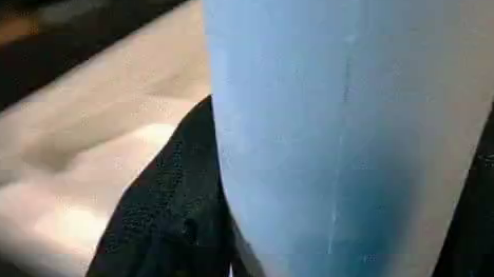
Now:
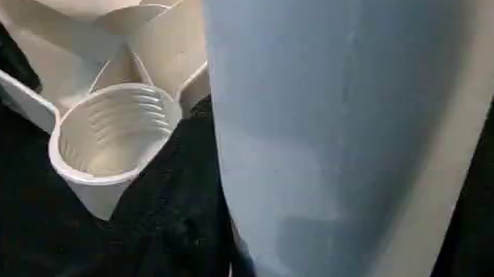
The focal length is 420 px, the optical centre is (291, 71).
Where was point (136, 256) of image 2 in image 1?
on the gripper
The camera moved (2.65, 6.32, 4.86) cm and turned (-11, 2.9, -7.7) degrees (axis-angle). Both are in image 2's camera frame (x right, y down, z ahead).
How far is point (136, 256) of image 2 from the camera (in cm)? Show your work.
Same point in image 1: it moves with the camera, so can't triangulate
Depth ≈ 5.6 cm
